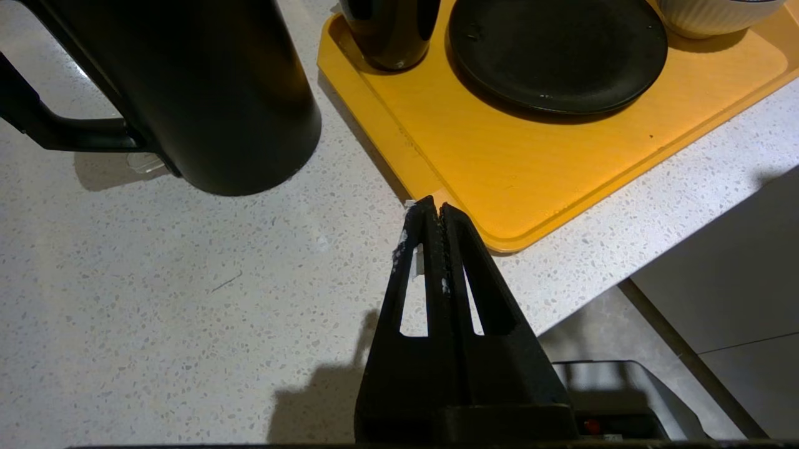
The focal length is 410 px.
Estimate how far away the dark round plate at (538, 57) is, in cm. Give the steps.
Actual size ≈ 20.3 cm
Edge pixels: (452, 57), (665, 57)
Size in the image = 665 - 452 = 213 px
Depth = focal length × actual size / size in the image = 410 × 20.3 / 213 = 39.1 cm
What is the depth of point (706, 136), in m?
0.36
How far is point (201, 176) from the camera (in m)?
0.34
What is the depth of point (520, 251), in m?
0.32
